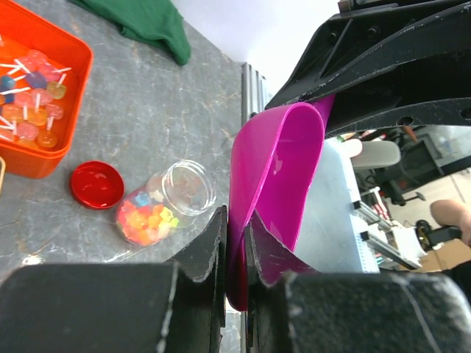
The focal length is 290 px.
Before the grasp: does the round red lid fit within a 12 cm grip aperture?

Yes

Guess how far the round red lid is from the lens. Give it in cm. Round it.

Around 37 cm

